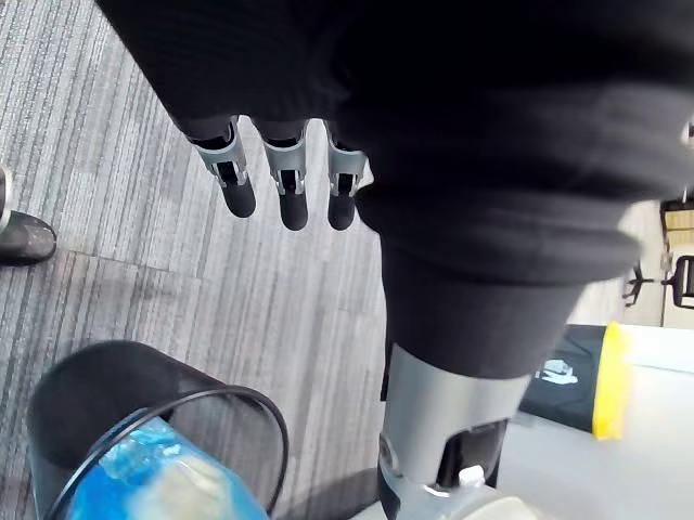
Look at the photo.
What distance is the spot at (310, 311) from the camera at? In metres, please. approximately 0.648m
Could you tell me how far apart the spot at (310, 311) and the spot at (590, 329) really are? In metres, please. approximately 0.869m
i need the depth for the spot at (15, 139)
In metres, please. approximately 0.366m
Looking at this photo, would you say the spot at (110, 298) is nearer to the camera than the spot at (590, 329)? yes
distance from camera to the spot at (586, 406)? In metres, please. approximately 0.953m
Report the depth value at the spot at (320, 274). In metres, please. approximately 0.660m
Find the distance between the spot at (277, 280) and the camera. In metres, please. approximately 0.595m
